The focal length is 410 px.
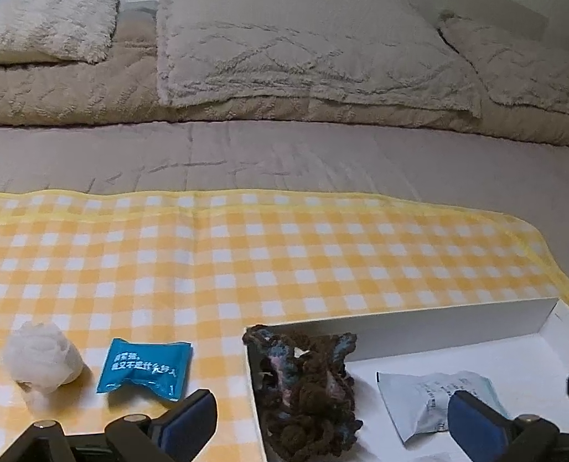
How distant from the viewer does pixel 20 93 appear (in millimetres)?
630

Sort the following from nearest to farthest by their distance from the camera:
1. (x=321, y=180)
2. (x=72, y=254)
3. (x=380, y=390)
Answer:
(x=380, y=390)
(x=72, y=254)
(x=321, y=180)

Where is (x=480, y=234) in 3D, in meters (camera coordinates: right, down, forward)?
(0.263, -0.001, 0.516)

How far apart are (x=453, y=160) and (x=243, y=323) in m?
0.562

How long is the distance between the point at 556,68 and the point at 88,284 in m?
1.277

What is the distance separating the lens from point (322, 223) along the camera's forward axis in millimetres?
486

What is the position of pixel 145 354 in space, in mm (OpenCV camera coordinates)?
(-108, 90, 294)

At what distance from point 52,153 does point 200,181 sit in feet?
0.891

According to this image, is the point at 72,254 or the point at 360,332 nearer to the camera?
the point at 360,332

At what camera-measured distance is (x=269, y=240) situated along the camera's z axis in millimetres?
450

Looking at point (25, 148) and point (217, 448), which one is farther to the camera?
point (25, 148)

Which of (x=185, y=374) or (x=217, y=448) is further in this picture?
(x=185, y=374)

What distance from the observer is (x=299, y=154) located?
651 millimetres

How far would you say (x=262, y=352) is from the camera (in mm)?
250

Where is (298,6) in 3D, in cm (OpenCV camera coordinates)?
(1.8, -52.3, 85.7)

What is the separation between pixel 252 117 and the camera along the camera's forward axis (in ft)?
2.526

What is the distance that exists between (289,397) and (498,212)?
499mm

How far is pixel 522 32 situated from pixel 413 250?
1.225 meters

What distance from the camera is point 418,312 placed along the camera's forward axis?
1.015ft

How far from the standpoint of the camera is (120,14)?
824 mm

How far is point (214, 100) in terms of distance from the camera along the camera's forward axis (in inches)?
28.82

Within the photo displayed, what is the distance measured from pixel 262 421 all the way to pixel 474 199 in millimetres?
522

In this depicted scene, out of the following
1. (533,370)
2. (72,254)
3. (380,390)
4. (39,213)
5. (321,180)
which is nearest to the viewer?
(380,390)
